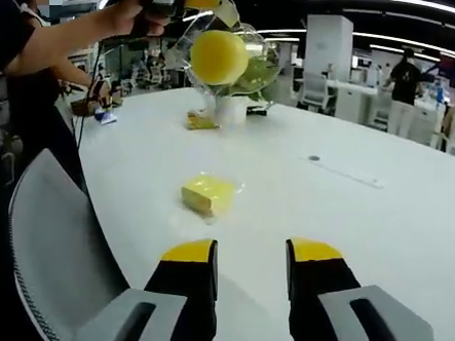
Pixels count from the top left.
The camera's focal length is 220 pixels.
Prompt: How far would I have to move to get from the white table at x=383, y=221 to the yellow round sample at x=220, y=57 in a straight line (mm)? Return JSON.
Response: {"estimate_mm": 445}

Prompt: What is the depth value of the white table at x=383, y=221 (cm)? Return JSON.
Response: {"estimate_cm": 38.5}

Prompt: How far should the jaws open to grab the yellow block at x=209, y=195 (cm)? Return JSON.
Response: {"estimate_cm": 10.3}

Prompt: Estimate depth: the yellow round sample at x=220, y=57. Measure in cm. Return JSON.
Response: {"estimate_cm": 24.6}

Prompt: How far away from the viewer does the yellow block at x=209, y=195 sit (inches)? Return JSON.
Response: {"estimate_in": 15.9}

